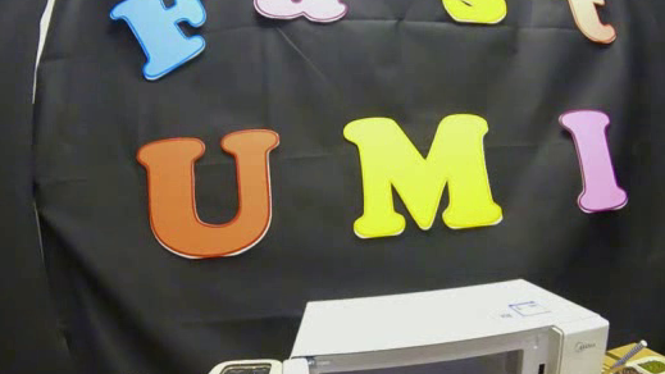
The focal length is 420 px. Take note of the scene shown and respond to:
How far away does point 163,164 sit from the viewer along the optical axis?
80.6 centimetres

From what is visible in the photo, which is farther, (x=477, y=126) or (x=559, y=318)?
(x=477, y=126)

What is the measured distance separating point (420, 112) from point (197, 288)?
0.646m

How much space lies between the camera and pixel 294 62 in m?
0.889

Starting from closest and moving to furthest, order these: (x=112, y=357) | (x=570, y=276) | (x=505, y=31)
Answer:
(x=112, y=357) < (x=570, y=276) < (x=505, y=31)

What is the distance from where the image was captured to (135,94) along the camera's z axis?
0.819m

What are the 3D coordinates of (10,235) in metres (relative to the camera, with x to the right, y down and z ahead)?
(-0.638, 0.079, 0.624)

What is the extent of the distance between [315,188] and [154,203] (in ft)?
1.110

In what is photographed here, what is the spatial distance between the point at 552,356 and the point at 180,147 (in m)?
0.789

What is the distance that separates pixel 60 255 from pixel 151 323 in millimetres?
260

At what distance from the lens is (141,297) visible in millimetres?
743

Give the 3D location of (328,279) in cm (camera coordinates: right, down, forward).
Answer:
(-0.8, 21.6, 82.2)

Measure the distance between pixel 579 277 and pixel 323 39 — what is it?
88.2cm

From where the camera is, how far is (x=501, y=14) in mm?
948

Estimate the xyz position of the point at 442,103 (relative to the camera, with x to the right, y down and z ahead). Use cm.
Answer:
(25.0, -22.4, 90.2)

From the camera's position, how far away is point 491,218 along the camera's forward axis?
871 mm

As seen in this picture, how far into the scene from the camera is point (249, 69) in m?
0.875

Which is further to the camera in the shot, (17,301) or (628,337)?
(628,337)

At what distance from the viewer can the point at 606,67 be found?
914 mm

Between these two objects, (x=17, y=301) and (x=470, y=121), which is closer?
(x=17, y=301)

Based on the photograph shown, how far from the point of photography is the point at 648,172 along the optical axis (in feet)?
2.813

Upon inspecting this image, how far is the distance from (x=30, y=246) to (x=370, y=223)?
28.39 inches

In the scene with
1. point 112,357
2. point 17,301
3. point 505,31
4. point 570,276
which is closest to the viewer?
point 17,301
